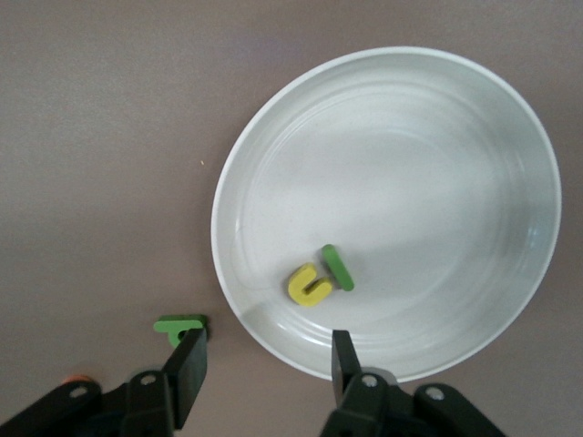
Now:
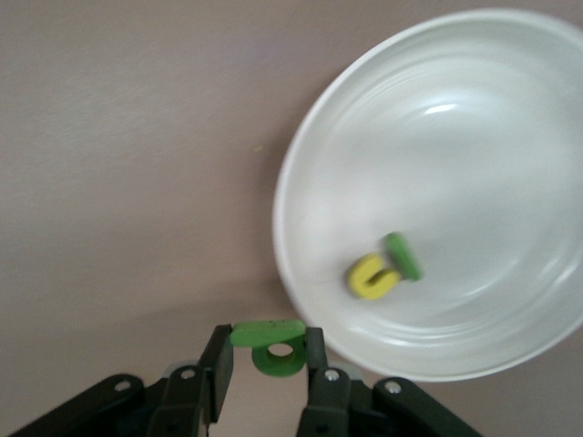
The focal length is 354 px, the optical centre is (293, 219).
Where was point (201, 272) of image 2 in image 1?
[147, 276]
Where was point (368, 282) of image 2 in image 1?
[305, 290]
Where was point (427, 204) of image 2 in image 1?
[362, 218]
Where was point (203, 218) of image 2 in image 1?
[149, 225]
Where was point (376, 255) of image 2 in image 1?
[312, 265]
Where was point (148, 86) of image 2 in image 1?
[95, 97]
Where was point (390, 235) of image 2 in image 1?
[325, 247]
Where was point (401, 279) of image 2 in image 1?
[335, 288]
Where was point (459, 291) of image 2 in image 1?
[393, 301]
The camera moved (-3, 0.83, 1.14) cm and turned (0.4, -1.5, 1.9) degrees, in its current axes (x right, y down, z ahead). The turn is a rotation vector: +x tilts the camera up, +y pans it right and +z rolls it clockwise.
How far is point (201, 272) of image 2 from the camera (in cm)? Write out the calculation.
In image 1: (147, 276)
Lens distortion: small
With the camera's turn undone = (147, 276) rotated by (-0.4, 1.5, -1.9) degrees = (160, 283)
Disparity in x = 160 − 201 = -41 px
Pixels from centre = 160 − 293 = -133 px
Depth = (focal length × move right − pixels from centre × move ahead) ÷ disparity = (354 × (-3) − (-133) × 1.14) ÷ (-41) = (-1062 − (-151.62)) ÷ (-41) = -910.38 ÷ (-41) = 22.2 cm
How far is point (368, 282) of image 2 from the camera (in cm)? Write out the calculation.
In image 1: (305, 290)
Lens distortion: small
With the camera's turn undone = (305, 290) rotated by (-0.4, 1.5, -1.9) degrees = (317, 292)
Disparity in x = 317 − 368 = -51 px
Pixels from centre = 317 − 293 = 24 px
Depth = (focal length × move right − pixels from centre × move ahead) ÷ disparity = (354 × (-3) − 24 × 1.14) ÷ (-51) = (-1062 − 27.36) ÷ (-51) = -1089.36 ÷ (-51) = 21.4 cm
